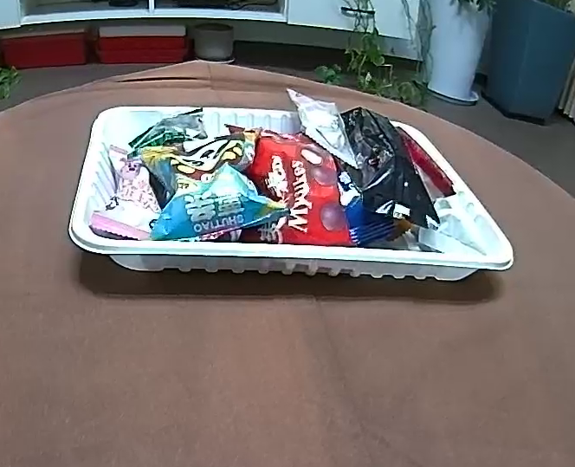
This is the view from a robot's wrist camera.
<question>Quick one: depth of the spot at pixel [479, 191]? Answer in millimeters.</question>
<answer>about 452 millimeters</answer>
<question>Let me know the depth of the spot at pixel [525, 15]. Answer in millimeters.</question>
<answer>about 1830 millimeters</answer>
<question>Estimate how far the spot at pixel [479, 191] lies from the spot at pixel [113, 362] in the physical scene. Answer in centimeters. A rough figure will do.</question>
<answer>about 35 centimeters</answer>
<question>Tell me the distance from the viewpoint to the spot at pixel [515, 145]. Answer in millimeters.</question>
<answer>about 1868 millimeters</answer>
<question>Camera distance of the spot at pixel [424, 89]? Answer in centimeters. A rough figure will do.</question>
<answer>about 205 centimeters</answer>
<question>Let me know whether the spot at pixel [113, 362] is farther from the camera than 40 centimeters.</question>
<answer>no</answer>
